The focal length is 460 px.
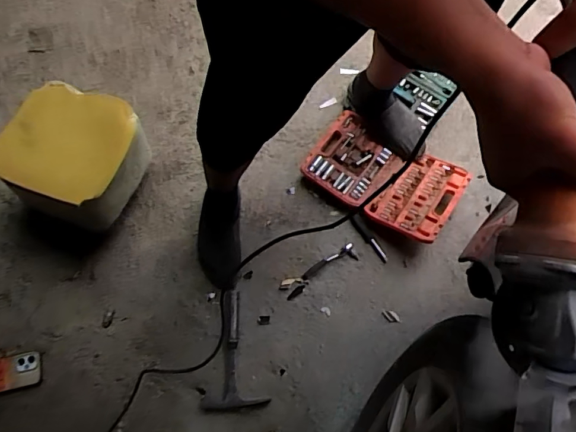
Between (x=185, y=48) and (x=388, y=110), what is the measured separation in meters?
0.65

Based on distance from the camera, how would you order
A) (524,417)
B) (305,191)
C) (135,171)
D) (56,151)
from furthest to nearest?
(305,191), (135,171), (56,151), (524,417)

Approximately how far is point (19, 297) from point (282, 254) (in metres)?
0.62

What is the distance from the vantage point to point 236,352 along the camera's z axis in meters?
1.05

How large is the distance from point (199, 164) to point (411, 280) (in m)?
0.64

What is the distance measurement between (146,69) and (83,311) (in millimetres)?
726

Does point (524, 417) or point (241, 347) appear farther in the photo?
point (241, 347)

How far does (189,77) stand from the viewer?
4.450ft

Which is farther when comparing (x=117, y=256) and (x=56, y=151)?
(x=117, y=256)

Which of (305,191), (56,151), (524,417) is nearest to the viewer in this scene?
(524,417)

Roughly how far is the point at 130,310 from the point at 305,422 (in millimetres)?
480

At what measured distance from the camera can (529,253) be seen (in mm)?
331

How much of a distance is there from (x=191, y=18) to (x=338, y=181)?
2.339 feet

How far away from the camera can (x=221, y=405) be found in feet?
3.35

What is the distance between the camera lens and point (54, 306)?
1076mm

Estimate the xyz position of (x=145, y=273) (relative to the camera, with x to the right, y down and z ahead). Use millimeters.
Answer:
(-350, 142, 1118)

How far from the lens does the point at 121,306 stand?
3.530 ft

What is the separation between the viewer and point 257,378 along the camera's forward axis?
3.425 feet

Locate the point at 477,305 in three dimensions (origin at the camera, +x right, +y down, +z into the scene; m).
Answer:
(0.476, 0.226, 1.146)

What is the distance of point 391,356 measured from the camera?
1.09 metres

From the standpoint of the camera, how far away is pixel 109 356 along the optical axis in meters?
1.04

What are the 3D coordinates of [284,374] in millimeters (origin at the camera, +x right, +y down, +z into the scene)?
(-8, 367, 1056)

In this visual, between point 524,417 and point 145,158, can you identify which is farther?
point 145,158
